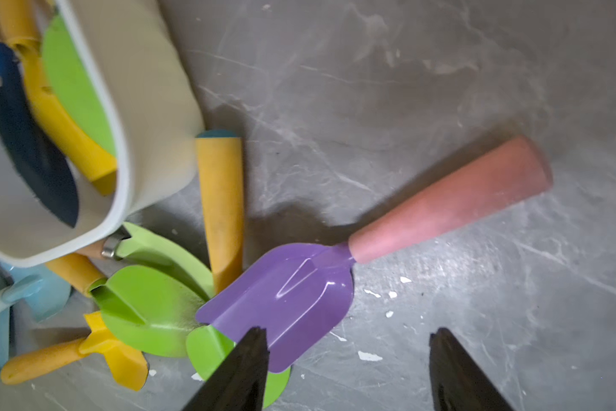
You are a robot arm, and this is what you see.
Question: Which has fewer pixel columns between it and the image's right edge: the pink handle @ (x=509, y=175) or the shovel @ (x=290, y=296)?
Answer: the pink handle

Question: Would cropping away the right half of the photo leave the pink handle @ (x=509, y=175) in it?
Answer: no

